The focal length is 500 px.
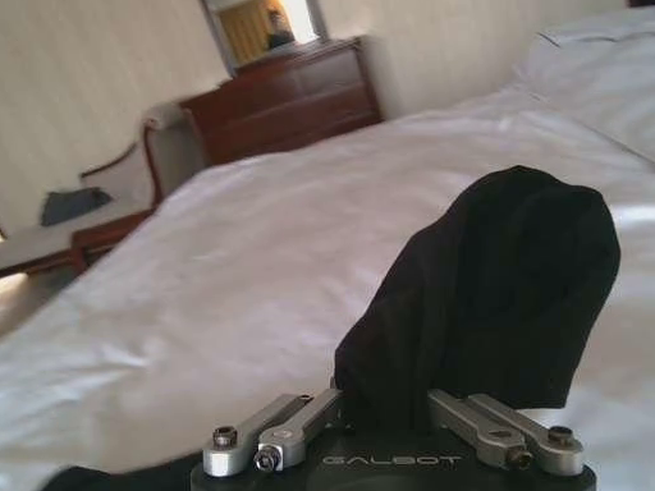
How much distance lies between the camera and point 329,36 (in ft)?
10.765

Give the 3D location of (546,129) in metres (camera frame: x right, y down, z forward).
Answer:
(0.396, -0.209, 0.896)

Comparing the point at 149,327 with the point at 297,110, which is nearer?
the point at 149,327

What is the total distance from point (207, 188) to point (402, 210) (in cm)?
84.3

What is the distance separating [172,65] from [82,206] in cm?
116.3

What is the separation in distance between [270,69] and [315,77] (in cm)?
26.5

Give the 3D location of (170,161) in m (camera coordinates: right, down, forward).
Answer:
(-0.965, -0.514, 3.172)

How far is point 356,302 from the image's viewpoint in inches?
22.42

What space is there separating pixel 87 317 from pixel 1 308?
332.8 cm

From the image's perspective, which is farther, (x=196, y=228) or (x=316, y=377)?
(x=196, y=228)

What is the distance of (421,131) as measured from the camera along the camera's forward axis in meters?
1.274

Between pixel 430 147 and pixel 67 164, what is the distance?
361.3 cm

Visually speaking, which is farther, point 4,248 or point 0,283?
point 0,283

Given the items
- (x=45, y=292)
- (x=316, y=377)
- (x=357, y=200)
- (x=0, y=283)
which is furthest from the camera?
(x=0, y=283)

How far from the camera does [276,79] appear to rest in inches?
117.58

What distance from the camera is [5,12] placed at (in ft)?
11.526

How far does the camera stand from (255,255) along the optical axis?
2.667 feet

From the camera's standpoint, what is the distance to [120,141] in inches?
148.40

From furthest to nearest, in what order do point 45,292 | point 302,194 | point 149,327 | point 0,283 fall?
point 0,283 > point 45,292 > point 302,194 > point 149,327

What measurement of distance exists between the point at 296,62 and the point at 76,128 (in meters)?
1.867

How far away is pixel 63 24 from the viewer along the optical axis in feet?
11.478

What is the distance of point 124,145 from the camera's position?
377.4 centimetres

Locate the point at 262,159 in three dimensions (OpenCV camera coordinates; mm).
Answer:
(-205, -274, 1634)
